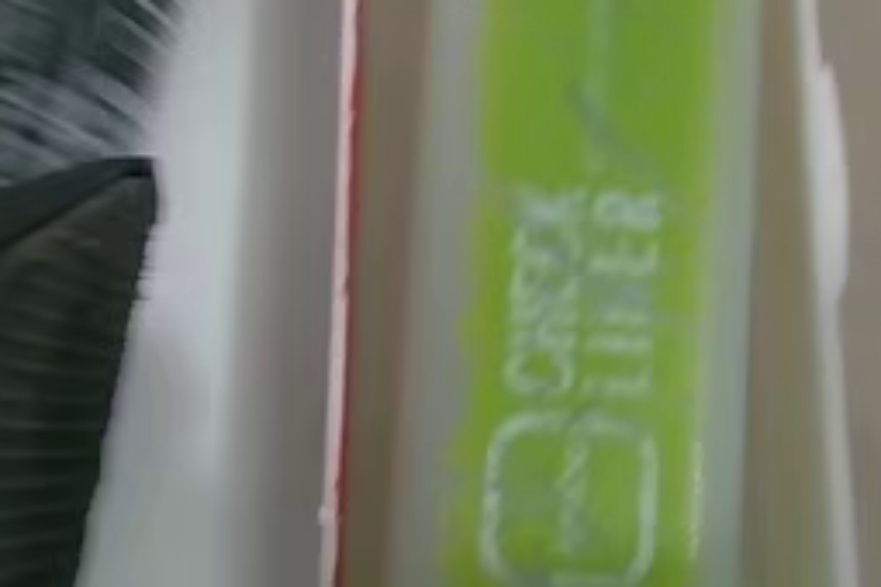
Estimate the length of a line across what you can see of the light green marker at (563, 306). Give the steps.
True span ≈ 2.5 cm
Endpoints: (412, 300), (743, 315)
Apparent span = √((743 − 412)² + (315 − 300)²) = 331 px
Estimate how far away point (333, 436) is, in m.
0.112
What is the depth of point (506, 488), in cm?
9.6
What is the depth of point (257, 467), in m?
0.111
